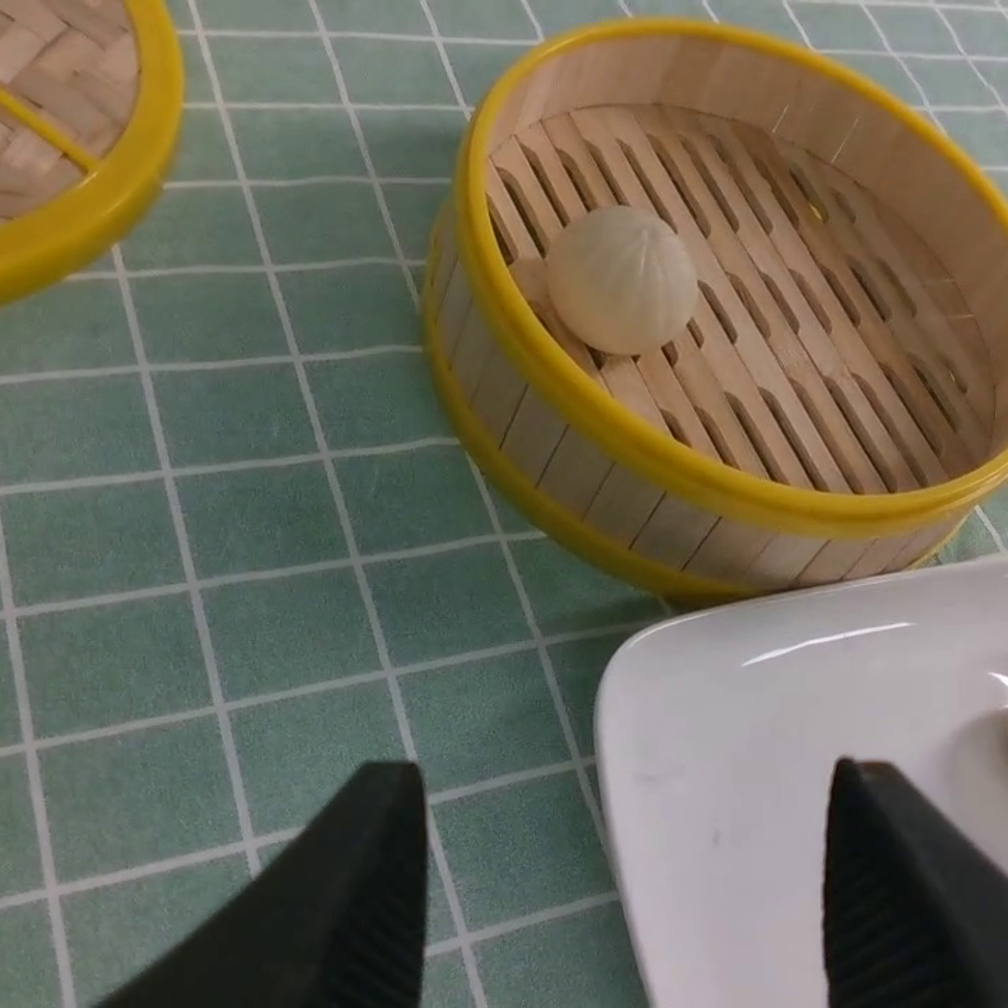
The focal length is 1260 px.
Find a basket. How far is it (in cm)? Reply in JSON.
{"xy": [781, 163], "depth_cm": 52.2}
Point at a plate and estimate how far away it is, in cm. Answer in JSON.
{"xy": [870, 669], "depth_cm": 42.5}
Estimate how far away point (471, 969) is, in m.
0.338
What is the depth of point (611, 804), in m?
0.362
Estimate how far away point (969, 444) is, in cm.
46.0
